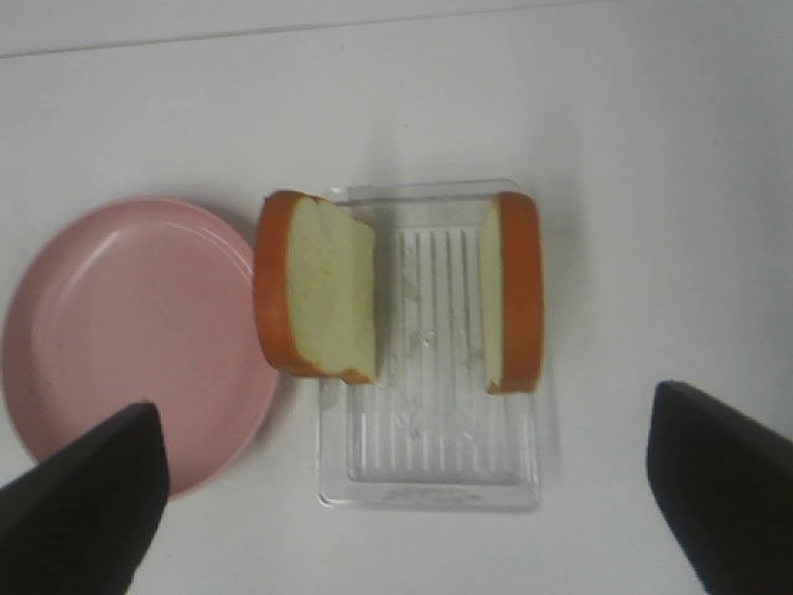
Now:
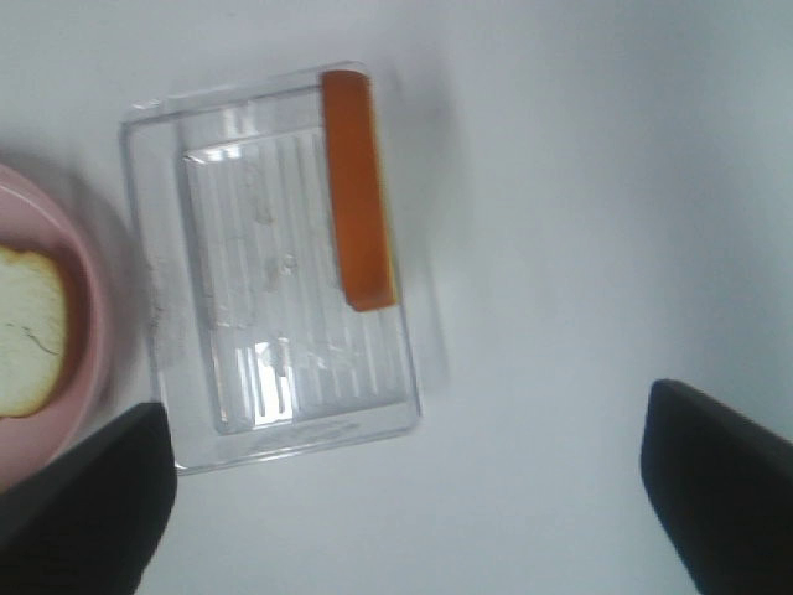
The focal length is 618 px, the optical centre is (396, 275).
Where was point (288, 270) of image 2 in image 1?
[427, 344]
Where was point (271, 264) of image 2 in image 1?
[415, 337]
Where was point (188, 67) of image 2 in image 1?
[370, 166]
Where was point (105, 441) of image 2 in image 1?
on the gripper
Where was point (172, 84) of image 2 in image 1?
[354, 179]
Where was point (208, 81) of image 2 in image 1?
[384, 179]
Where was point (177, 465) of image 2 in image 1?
[310, 501]
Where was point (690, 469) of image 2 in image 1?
on the gripper
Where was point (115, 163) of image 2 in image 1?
hidden
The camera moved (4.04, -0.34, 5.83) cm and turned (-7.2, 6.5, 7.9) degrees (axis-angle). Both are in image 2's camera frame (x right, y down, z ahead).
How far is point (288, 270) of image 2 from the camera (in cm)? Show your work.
Match in image 1: (427, 344)
Lens distortion: small
Corrected for the turn = (427, 344) rotated by (7.2, -6.5, -7.9) degrees = (361, 266)
Parallax in x = 361 - 288 = 73 px
Pixels from centre = 361 - 396 = -35 px
Depth = (focal length * move right - pixels from centre * move ahead) / parallax = (618 * 4.04 - (-35) * 5.83) / 73 = (2496.72 - (-204.05)) / 73 = 2700.77 / 73 = 37.0 cm
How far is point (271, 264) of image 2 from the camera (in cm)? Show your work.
Match in image 1: (415, 337)
Lens distortion: small
Corrected for the turn = (415, 337) rotated by (7.2, -6.5, -7.9) degrees = (348, 261)
Parallax in x = 348 - 271 = 77 px
Pixels from centre = 348 - 396 = -48 px
Depth = (focal length * move right - pixels from centre * move ahead) / parallax = (618 * 4.04 - (-48) * 5.83) / 77 = (2496.72 - (-279.84)) / 77 = 2776.56 / 77 = 36.1 cm
